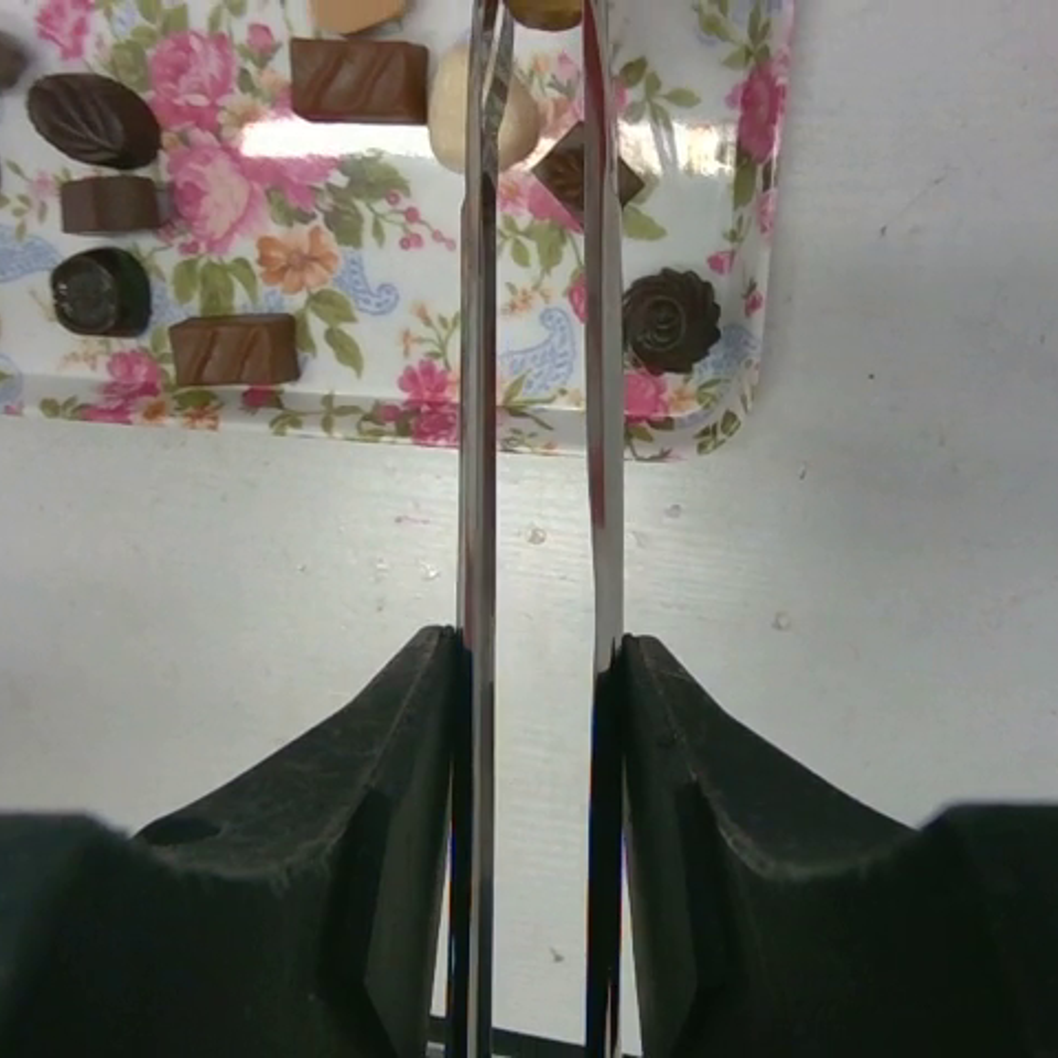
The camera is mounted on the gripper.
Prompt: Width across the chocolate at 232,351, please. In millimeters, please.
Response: Approximately 20 mm.

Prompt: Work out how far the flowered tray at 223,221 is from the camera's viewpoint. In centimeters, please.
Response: Looks like 28.3 cm.

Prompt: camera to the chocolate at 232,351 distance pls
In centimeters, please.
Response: About 27.9 cm.

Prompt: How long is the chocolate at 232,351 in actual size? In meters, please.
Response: My estimate is 0.035 m.

